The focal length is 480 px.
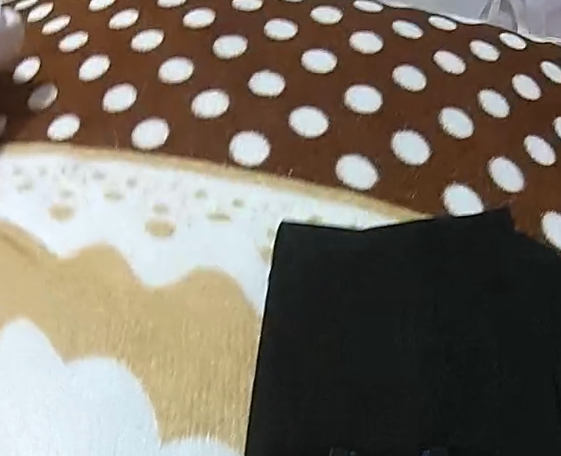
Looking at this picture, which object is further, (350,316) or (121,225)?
(121,225)

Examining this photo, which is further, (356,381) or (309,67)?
(309,67)

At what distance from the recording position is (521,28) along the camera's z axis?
2.979 ft

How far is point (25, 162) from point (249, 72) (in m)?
0.16

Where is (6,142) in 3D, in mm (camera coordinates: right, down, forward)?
(-196, -70, 302)

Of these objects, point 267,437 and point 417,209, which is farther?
point 417,209

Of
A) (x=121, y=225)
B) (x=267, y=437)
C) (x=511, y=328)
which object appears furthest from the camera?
(x=121, y=225)

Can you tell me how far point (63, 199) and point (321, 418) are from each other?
19.9cm

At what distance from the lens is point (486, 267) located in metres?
0.22

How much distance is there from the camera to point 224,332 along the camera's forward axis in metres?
0.22

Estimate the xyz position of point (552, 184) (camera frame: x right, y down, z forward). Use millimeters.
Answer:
(178, -37, 286)

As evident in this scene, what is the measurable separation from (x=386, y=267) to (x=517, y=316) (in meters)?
0.07

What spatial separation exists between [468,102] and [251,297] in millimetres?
215

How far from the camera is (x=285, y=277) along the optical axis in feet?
0.72

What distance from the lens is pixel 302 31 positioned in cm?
35.8

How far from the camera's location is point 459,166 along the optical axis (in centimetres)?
28.9

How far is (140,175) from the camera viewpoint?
11.03 inches

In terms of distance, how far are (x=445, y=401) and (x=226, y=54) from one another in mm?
279

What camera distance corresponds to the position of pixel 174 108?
0.31 metres

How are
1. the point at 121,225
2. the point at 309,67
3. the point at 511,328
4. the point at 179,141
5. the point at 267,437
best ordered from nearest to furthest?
the point at 267,437 → the point at 511,328 → the point at 121,225 → the point at 179,141 → the point at 309,67

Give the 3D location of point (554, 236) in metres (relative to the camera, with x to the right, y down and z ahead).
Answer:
(0.165, 0.000, 0.261)

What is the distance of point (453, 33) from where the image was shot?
37.3 cm

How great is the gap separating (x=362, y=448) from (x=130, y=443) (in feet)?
0.32
